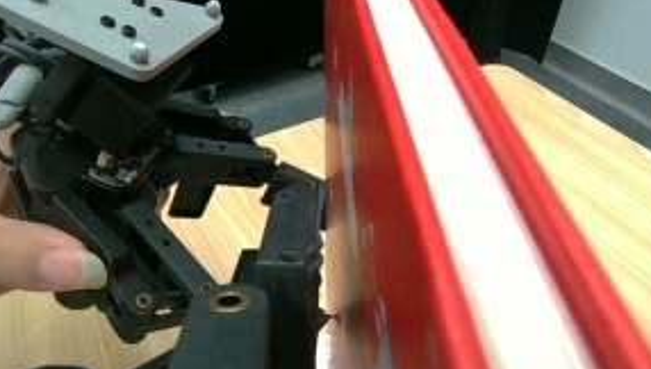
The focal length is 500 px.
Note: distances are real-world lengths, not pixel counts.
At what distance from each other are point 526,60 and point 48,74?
1800 millimetres

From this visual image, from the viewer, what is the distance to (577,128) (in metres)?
0.48

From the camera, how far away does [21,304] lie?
0.35 metres

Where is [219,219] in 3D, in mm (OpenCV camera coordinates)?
(-87, 29, 406)

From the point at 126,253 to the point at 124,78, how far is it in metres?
0.06

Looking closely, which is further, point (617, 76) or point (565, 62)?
point (565, 62)

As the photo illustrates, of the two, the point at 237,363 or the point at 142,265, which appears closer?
the point at 237,363

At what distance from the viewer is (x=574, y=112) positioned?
503 mm

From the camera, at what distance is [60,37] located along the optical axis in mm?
147

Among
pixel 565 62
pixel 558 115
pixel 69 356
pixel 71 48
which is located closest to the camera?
pixel 71 48

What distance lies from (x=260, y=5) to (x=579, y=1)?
102.3cm

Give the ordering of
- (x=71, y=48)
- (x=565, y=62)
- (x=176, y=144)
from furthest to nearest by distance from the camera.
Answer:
(x=565, y=62)
(x=176, y=144)
(x=71, y=48)

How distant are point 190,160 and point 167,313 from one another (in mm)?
74

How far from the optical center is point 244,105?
64.73 inches

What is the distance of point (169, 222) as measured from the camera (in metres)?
0.41

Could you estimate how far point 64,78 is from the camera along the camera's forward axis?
16.2cm

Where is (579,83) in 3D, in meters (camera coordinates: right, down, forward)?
(0.864, -0.345, 1.679)

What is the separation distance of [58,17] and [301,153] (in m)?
0.33

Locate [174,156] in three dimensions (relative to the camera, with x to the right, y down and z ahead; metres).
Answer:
(-0.065, -0.012, 0.214)

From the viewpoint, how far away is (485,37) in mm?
1537

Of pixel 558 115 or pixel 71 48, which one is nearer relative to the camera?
pixel 71 48

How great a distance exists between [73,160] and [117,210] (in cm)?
2.3

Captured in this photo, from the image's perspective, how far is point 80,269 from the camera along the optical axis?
162mm
